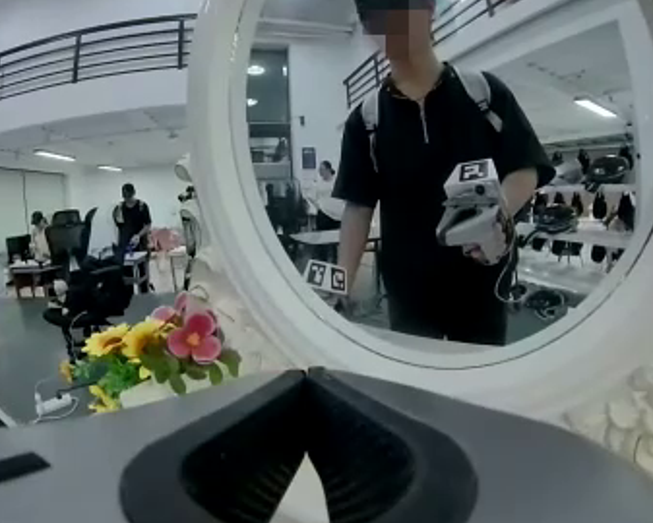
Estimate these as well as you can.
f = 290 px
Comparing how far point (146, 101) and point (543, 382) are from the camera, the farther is point (146, 101).
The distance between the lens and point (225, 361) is 332 millimeters.
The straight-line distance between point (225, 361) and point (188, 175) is 237 millimeters.
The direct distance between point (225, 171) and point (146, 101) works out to 3682 millimeters.
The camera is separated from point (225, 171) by 332 millimeters.
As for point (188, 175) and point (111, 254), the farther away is point (111, 254).
